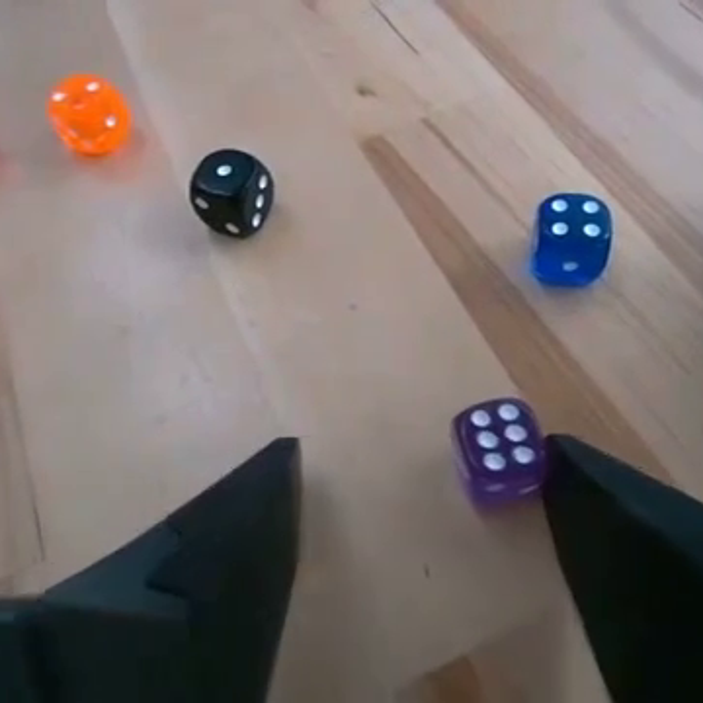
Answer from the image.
> If a sheet slid horizontally across the camera's lens and covered the black die near (233, 184) before the orange die near (90, 114), which side did it come in from, right or left?
Right
> If the black die near (233, 184) is nudged a bit to the left in the camera view, does the horizontal gap between it and the blue die near (573, 217) shrink?
No
> To drag the purple die near (498, 440) away from the orange die near (90, 114), should I pull it rightward in the picture?
Yes
> To set a sponge in the opposite half of the image from the purple die near (498, 440), should the robot put it in the left or right half?
Left
> If the items were numbered upward starting from the bottom of the picture, which of the orange die near (90, 114) or the purple die near (498, 440) gets the smaller number?
The purple die
